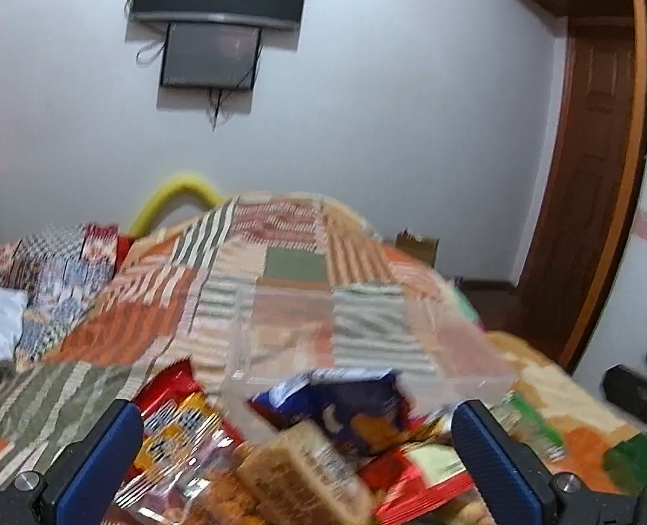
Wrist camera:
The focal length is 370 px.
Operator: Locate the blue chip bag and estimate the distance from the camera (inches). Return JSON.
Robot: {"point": [346, 409], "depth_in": 8}
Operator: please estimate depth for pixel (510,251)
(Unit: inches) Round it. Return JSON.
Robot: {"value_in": 92}
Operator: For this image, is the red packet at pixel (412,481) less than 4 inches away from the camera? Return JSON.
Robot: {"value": false}
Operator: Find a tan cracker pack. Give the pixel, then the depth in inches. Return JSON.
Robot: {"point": [303, 487], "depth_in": 7}
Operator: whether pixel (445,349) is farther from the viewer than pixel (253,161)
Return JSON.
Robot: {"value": false}
